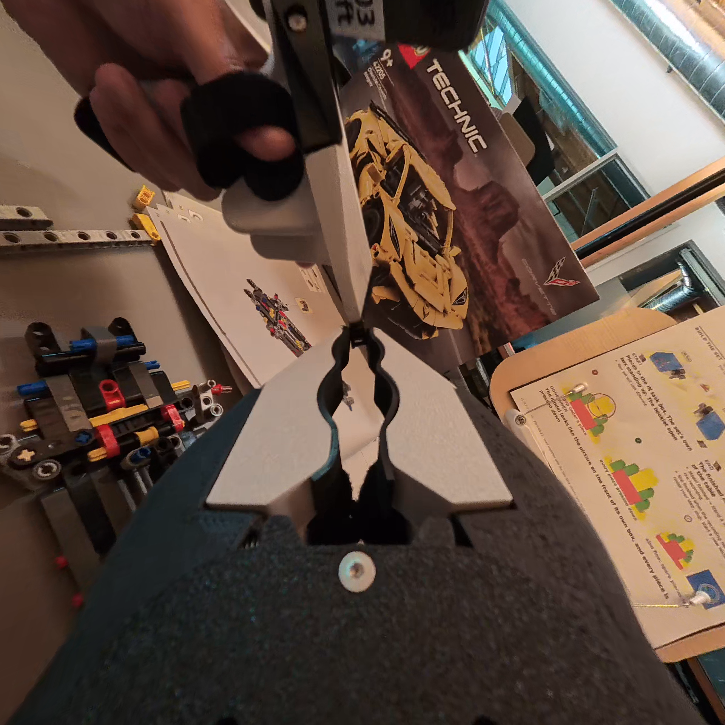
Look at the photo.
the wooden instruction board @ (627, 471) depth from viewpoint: 13.5 in.
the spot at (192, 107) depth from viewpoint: 4.4 in.
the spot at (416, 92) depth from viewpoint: 13.9 in.
